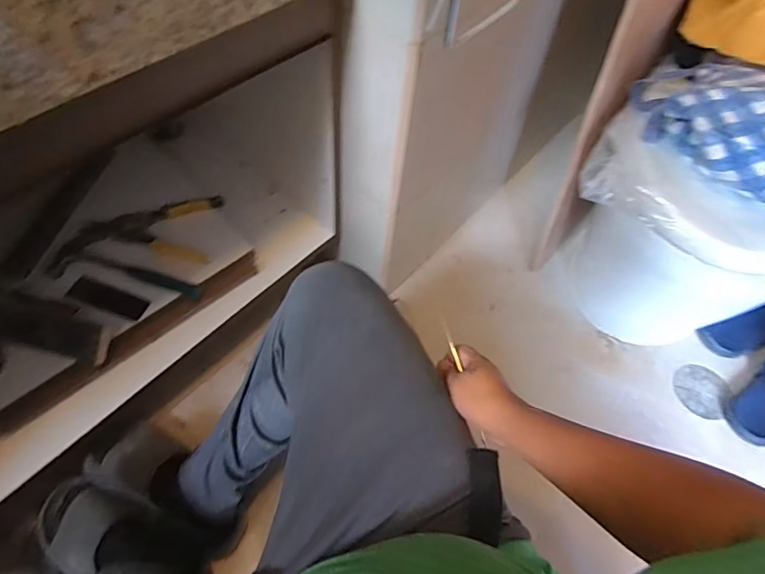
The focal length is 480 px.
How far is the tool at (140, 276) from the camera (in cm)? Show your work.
Edges: (80, 257), (200, 292)
True size across the line of sight ≈ 21.8 cm
Size in pixels = √((200 - 80)² + (292 - 257)²) = 125 px
Depth = focal length × true size / size in pixels = 480 × 21.8 / 125 = 83.7 cm
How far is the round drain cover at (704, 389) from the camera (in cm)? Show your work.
Edges: (673, 391), (729, 392)
True size across the line of sight ≈ 11.1 cm
Size in pixels = √((729 - 673)² + (392 - 391)²) = 56 px
Depth = focal length × true size / size in pixels = 480 × 11.1 / 56 = 95.1 cm
